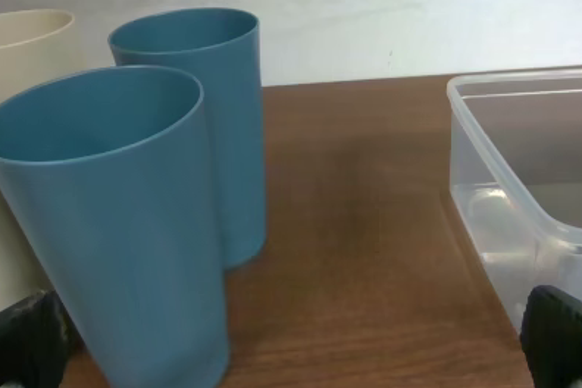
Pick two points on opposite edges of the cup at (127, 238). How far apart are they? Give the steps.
Physical size ~ 7.5 cm
Opposite edges: (34, 249), (216, 229)
Size in the image = sqrt((216 - 34)**2 + (249 - 229)**2) = 183 px
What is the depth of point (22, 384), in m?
0.081
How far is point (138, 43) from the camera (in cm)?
31.9
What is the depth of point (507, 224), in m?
0.266
